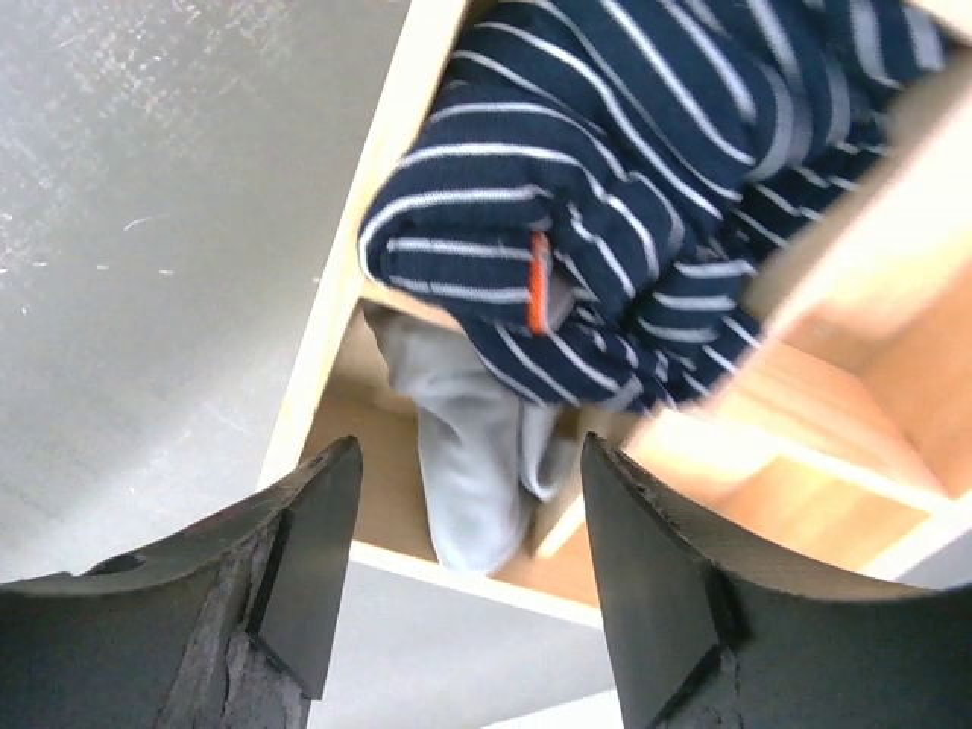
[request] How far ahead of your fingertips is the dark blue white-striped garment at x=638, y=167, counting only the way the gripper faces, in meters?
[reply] roughly 0.006 m
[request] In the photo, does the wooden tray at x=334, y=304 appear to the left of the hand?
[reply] yes
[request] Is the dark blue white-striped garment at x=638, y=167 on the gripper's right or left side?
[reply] right
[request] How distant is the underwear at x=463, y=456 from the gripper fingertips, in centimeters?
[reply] roughly 0.7 cm
